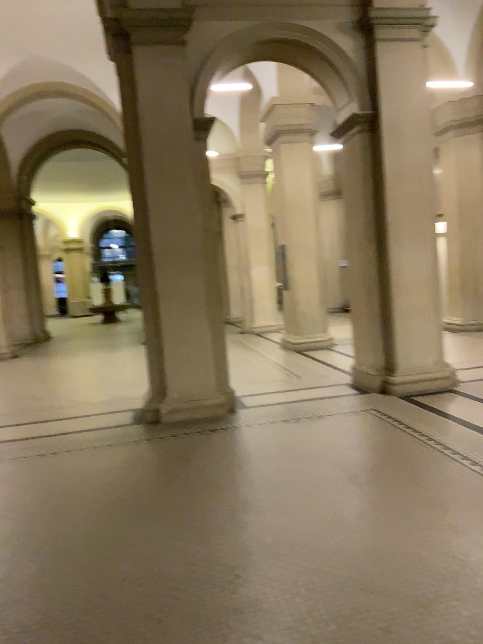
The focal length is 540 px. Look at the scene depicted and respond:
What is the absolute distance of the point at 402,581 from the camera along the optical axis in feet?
8.17

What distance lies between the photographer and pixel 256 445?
4.70m

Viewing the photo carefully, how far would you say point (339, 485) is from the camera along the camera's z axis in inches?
144

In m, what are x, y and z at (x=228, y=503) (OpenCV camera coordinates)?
(-0.08, 1.24, 3.53)

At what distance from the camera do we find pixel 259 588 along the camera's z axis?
2.54 meters

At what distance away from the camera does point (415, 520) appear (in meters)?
3.06

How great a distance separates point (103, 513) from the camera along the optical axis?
3535mm

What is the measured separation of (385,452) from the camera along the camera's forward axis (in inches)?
167

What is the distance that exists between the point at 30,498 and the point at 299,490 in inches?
77.3

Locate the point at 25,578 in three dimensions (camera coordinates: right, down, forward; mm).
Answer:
(-1125, 1378, 2801)

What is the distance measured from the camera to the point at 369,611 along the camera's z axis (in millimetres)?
2289

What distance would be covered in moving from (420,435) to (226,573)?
8.24 feet

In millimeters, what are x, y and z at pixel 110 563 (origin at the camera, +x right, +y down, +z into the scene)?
(-695, 1332, 2871)

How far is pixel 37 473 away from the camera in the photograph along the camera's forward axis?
4449mm
